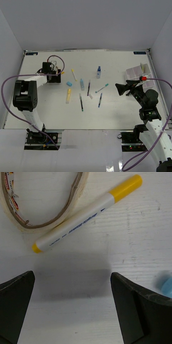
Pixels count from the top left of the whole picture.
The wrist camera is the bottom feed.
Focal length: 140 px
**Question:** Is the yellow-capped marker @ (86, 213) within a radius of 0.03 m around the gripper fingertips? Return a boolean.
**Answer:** False

